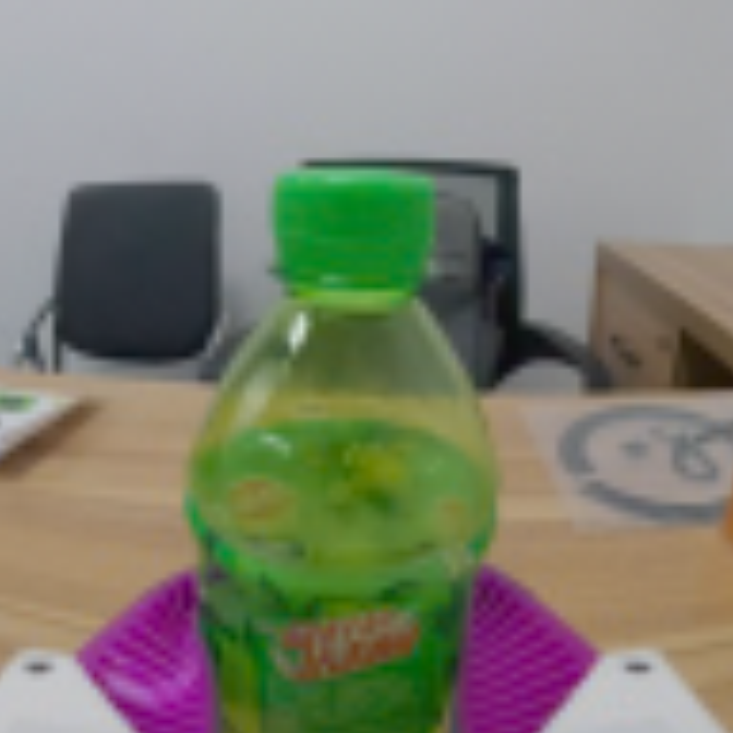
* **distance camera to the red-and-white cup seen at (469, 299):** not in frame
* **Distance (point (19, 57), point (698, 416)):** 68 inches
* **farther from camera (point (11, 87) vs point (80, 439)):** point (11, 87)
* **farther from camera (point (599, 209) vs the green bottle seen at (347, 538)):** point (599, 209)
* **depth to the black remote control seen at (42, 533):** not found
